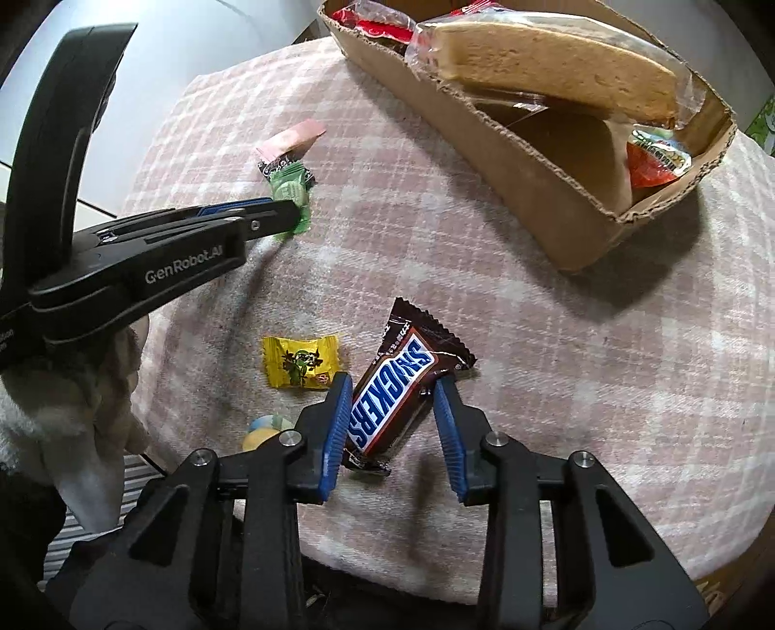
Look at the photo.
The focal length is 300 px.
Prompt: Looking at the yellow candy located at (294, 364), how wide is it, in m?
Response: 0.023 m

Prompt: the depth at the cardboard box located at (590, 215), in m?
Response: 0.073 m

